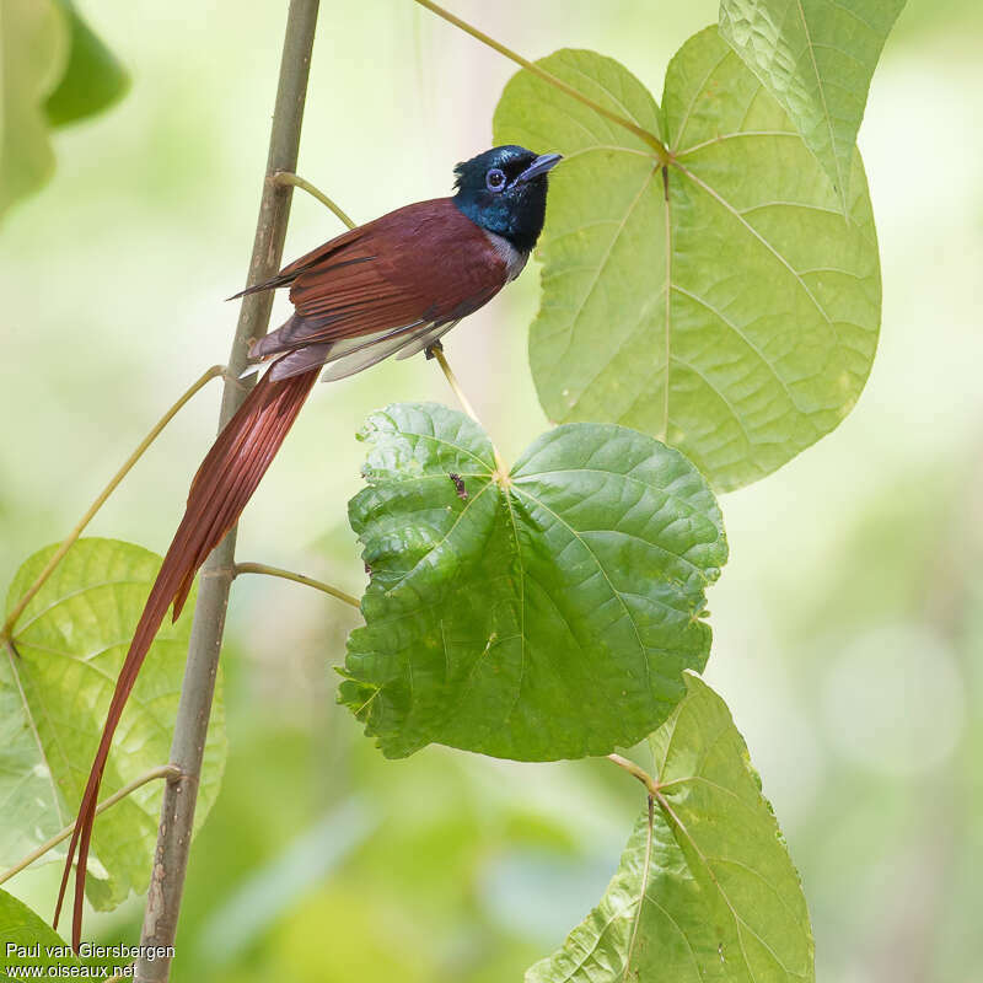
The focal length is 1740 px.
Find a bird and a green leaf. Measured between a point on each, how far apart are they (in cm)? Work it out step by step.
Bird: at (336, 342), depth ≈ 51.1 cm
Green leaf: at (694, 264), depth ≈ 67.1 cm
Difference across the image ≈ 13.1 cm
Depth difference = 67.1 − 51.1 = 16.0 cm
Straight-line distance = √(difference across the image² + depth difference²) = √(13.1² + 16.0²) = 20.7 cm
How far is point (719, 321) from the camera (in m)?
0.668
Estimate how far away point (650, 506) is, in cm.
53.3
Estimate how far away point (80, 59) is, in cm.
73.1
